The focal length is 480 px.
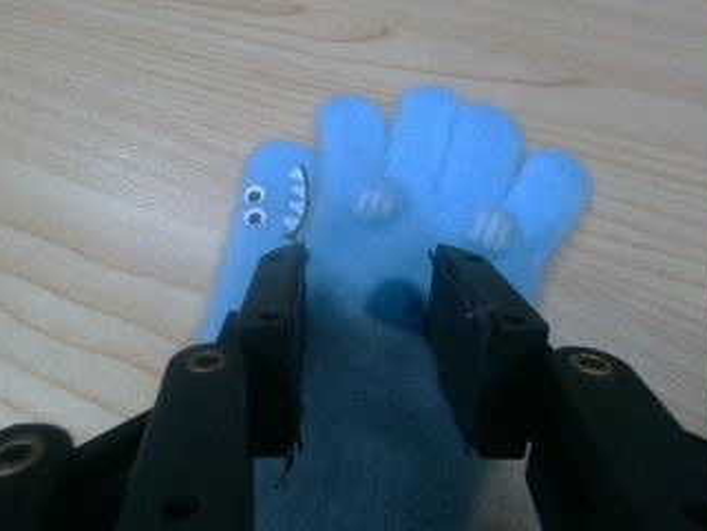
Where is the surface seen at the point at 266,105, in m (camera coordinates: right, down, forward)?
(-0.027, -0.050, 0.148)

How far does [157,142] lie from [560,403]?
0.415 ft

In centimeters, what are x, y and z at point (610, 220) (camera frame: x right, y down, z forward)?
(6.8, -1.2, 13.2)

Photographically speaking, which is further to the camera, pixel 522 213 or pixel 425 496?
pixel 522 213

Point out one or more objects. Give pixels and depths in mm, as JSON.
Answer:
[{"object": "light blue fuzzy glove", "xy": [418, 186], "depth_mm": 123}]

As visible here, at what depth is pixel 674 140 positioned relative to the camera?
5.74 inches

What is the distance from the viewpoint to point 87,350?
0.362 ft

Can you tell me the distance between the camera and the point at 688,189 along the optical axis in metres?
0.137

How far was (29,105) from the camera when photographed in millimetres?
146

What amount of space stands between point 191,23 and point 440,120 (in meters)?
0.098

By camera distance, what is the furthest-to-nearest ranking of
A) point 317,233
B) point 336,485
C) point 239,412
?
point 317,233
point 336,485
point 239,412

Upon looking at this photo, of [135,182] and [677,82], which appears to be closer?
[135,182]

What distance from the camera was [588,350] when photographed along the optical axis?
0.074 metres

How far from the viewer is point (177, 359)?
6.7 centimetres

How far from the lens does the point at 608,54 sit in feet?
0.534

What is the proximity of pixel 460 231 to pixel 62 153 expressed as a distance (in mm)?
117

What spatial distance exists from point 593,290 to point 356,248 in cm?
6.0

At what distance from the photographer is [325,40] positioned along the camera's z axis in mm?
162
